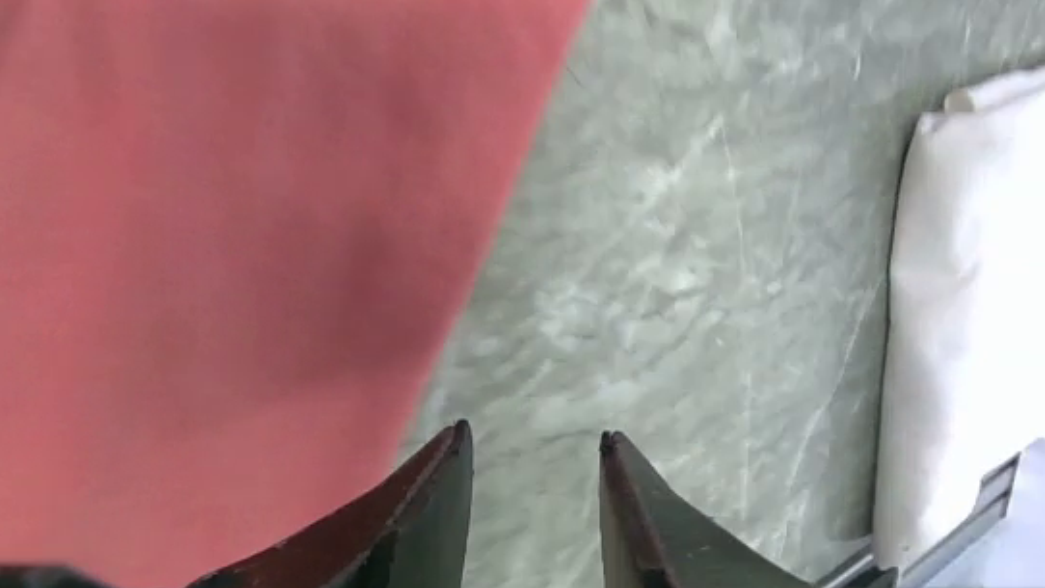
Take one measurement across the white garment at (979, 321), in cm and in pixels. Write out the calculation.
Real span ≈ 25.8 cm
Edges: (940, 538), (1025, 72)
Span in the image = sqrt((1025 - 940)^2 + (538 - 72)^2) = 474 px
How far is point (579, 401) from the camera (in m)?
0.263
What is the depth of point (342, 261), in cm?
19.2
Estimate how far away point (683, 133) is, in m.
0.255
